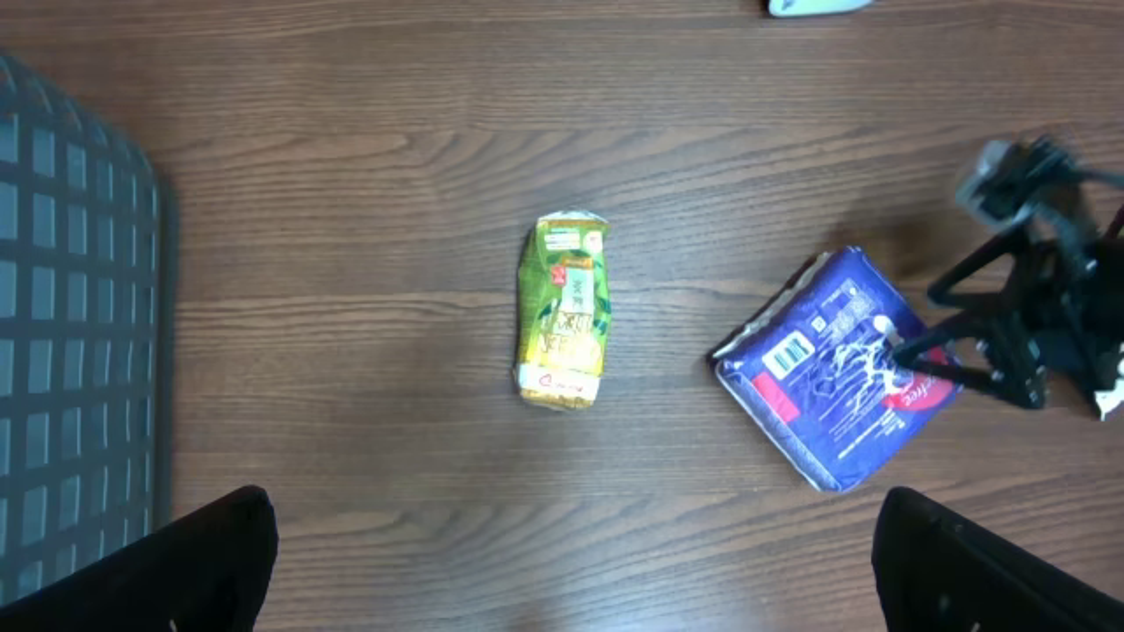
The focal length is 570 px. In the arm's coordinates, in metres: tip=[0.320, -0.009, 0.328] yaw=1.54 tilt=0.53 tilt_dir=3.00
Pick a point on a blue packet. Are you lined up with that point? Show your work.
Blue packet: at (840, 406)
Going straight down, the gripper lands at: (533, 397)
Error right in the picture ≈ 0.205 m
Error up in the picture ≈ -0.004 m
Picture right, in the arm's axes = (cos(yaw), sin(yaw)) = (cos(1.54), sin(1.54)) = (0.031, 1.000)
Picture up, in the arm's axes = (-sin(yaw), cos(yaw)) = (-1.000, 0.031)
Move = error right · picture right + error up · picture up = 0.205 · (0.031, 1.000) + (-0.004) · (-1.000, 0.031) = (0.010, 0.205) m
Goal = tip + move = (0.320, -0.009) + (0.010, 0.205) = (0.330, 0.196) m
Length of the move = √(0.010² + 0.205²) = 0.205 m
Lined up (within 0.02 m)? 0.205 ≥ 0.02, so no
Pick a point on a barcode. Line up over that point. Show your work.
Barcode: at (794, 350)
Going straight down, the gripper lands at: (533, 397)
Error right in the picture ≈ 0.174 m
Error up in the picture ≈ 0.033 m
Picture right, in the arm's axes = (cos(yaw), sin(yaw)) = (cos(1.54), sin(1.54)) = (0.031, 1.000)
Picture up, in the arm's axes = (-sin(yaw), cos(yaw)) = (-1.000, 0.031)
Move = error right · picture right + error up · picture up = 0.174 · (0.031, 1.000) + 0.033 · (-1.000, 0.031) = (-0.028, 0.175) m
Goal = tip + move = (0.320, -0.009) + (-0.028, 0.175) = (0.292, 0.166) m
Length of the move = √((-0.028)² + 0.175²) = 0.177 m
Lined up before the move (within 0.02 m)? 0.177 ≥ 0.02, so no
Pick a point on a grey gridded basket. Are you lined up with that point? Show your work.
Grey gridded basket: at (88, 218)
Going straight down, the gripper lands at: (533, 397)
Error right in the picture ≈ -0.260 m
Error up in the picture ≈ 0.106 m
Picture right, in the arm's axes = (cos(yaw), sin(yaw)) = (cos(1.54), sin(1.54)) = (0.031, 1.000)
Picture up, in the arm's axes = (-sin(yaw), cos(yaw)) = (-1.000, 0.031)
Move = error right · picture right + error up · picture up = -0.260 · (0.031, 1.000) + 0.106 · (-1.000, 0.031) = (-0.114, -0.257) m
Goal = tip + move = (0.320, -0.009) + (-0.114, -0.257) = (0.206, -0.266) m
Length of the move = √((-0.114)² + (-0.257)²) = 0.281 m
Lined up (within 0.02 m)? 0.281 ≥ 0.02, so no
